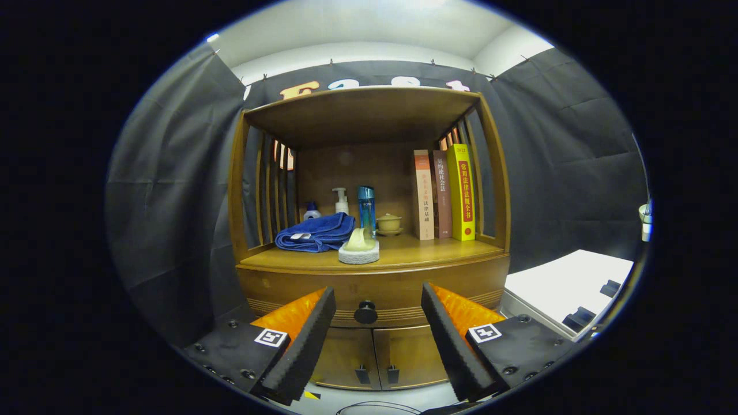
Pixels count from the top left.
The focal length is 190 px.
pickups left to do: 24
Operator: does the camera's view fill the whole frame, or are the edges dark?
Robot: the edges are dark, with the view showing as a rounded fisheye shape in the middle.
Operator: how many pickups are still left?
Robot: there are 24 pickups left to do.
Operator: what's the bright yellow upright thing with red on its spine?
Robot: a thick book
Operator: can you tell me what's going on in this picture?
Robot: a gripper with two orange and black fingers faces a wooden cabinet holding books, bottles, a blue cloth and a few other small items, with dark curtains around it.
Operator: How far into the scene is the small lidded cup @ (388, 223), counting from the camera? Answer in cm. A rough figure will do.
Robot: 59 centimeters.
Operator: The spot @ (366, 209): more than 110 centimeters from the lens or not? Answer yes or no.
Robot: No.
